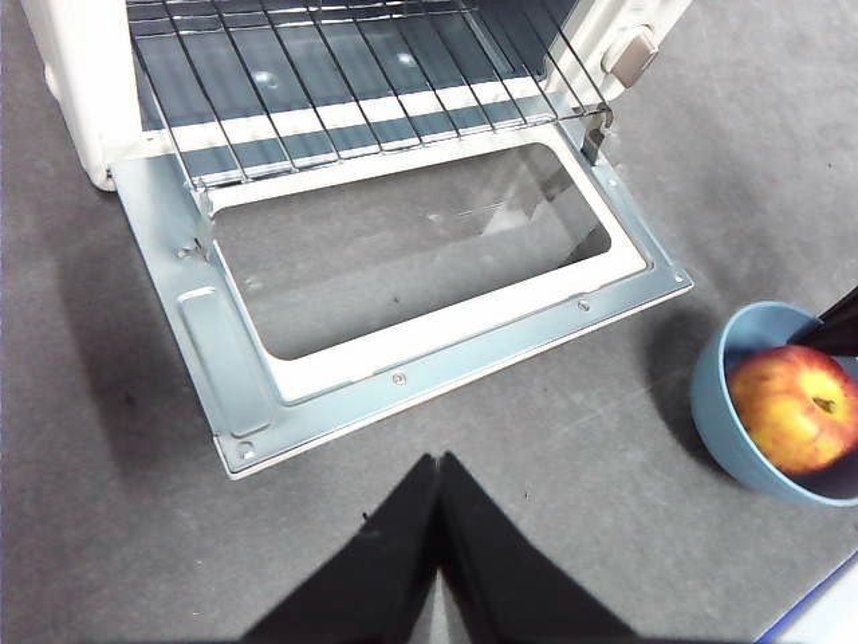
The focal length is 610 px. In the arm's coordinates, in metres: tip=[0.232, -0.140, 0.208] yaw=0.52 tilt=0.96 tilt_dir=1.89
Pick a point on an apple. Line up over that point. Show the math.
Apple: pixel (794, 396)
Going straight down, the gripper lands at: (326, 608)
Error right in the picture ~ 0.246 m
Error up in the picture ~ 0.110 m
Picture right, in the arm's axes = (cos(yaw), sin(yaw)) = (cos(0.52), sin(0.52)) = (0.868, 0.497)
Picture up, in the arm's axes = (-sin(yaw), cos(yaw)) = (-0.497, 0.868)
Move = error right * picture right + error up * picture up = 0.246 * (0.868, 0.497) + 0.110 * (-0.497, 0.868) = (0.159, 0.218) m
Target = tip + move = (0.232, -0.140) + (0.159, 0.218) = (0.391, 0.078) m
Length of the move = sqrt(0.159**2 + 0.218**2) = 0.270 m
Lined up before the move (within 0.02 m)? 0.270 >= 0.02, so no
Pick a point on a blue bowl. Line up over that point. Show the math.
Blue bowl: pixel (760, 325)
Going straight down, the gripper lands at: (326, 608)
Error right in the picture ~ 0.259 m
Error up in the picture ~ 0.171 m
Picture right, in the arm's axes = (cos(yaw), sin(yaw)) = (cos(0.52), sin(0.52)) = (0.868, 0.497)
Picture up, in the arm's axes = (-sin(yaw), cos(yaw)) = (-0.497, 0.868)
Move = error right * picture right + error up * picture up = 0.259 * (0.868, 0.497) + 0.171 * (-0.497, 0.868) = (0.140, 0.277) m
Target = tip + move = (0.232, -0.140) + (0.140, 0.277) = (0.372, 0.137) m
Length of the move = sqrt(0.140**2 + 0.277**2) = 0.310 m
Lined up before the move (within 0.02 m)? 0.310 >= 0.02, so no
